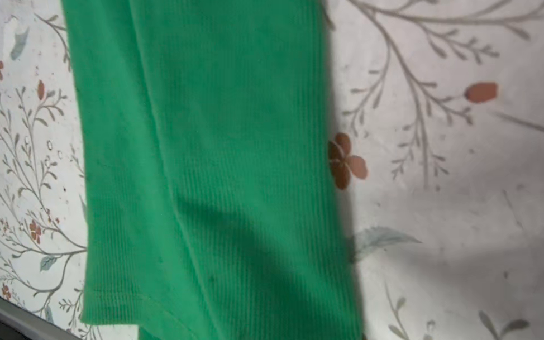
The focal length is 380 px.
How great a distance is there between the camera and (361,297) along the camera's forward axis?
0.423ft

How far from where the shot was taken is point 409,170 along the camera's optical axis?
0.362 feet

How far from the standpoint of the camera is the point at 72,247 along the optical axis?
0.834 feet

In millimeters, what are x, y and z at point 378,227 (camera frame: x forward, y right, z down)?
(120, 36, 18)

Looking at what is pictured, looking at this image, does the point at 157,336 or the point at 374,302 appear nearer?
the point at 374,302

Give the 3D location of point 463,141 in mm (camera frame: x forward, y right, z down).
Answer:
(99, 54, -7)

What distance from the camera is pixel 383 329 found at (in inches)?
4.95

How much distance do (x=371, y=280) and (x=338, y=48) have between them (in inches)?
2.89

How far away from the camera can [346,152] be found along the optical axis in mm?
123

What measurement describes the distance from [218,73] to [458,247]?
96 mm

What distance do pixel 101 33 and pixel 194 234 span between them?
98mm

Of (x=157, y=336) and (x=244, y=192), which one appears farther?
(x=157, y=336)

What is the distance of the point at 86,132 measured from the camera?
19.3 centimetres

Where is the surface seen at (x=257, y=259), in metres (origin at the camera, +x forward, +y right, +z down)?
(0.134, -0.004, 0.030)

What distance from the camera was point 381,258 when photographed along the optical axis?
0.121m

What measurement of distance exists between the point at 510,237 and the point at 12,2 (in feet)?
0.935

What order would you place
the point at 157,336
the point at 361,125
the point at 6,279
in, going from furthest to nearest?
the point at 6,279 → the point at 157,336 → the point at 361,125

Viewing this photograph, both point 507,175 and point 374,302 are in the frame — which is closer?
point 507,175

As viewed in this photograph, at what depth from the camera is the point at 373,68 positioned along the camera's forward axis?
11.1 centimetres

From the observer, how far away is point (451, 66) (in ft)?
0.320

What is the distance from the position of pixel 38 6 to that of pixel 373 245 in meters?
0.220

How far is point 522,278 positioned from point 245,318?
0.289ft

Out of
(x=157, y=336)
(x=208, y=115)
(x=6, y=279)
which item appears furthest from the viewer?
(x=6, y=279)
